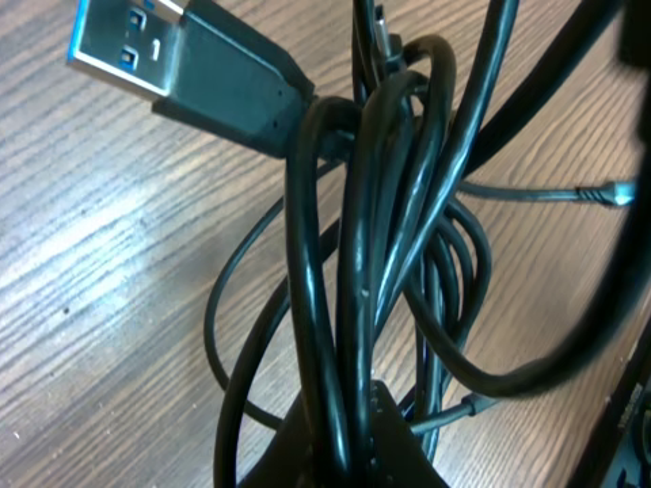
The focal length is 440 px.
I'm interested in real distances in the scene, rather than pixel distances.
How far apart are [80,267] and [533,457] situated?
1.085 feet

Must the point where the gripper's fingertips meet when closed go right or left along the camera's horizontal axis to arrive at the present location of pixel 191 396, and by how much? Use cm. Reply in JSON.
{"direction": "left", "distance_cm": 7.8}

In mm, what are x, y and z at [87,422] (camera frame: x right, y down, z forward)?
(-118, 89, 226)

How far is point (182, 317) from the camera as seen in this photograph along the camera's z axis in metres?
0.252

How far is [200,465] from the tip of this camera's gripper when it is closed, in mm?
184

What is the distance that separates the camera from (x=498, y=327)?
0.331 metres

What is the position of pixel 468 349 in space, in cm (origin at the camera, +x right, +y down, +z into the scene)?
(10.5, 7.7, 31.7)

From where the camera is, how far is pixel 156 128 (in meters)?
0.268

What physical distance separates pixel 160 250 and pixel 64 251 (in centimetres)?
4.7

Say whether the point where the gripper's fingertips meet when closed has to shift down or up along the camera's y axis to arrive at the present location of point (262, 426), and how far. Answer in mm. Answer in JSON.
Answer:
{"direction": "down", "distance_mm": 71}

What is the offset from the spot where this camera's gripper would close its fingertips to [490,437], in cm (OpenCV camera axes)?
(11.4, 10.6, 21.4)

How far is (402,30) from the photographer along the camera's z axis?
0.353 metres

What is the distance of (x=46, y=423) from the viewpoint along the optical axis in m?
0.220

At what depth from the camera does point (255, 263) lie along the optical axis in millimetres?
273

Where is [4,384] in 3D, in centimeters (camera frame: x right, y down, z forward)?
(-15.2, 6.7, 21.8)

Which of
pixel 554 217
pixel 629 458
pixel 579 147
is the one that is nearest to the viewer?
pixel 629 458

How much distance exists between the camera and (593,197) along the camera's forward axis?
40.0 centimetres

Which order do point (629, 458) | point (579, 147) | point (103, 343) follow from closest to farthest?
point (103, 343) < point (629, 458) < point (579, 147)

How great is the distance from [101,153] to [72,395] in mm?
129

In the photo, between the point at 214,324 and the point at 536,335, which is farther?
the point at 536,335

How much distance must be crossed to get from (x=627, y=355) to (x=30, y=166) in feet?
1.543

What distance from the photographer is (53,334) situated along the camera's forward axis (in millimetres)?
229

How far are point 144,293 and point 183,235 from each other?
3.9cm

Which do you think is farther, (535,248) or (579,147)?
(579,147)

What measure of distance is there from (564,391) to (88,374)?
337 mm

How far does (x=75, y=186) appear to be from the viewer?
0.246m

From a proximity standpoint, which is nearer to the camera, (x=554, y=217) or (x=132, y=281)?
(x=132, y=281)
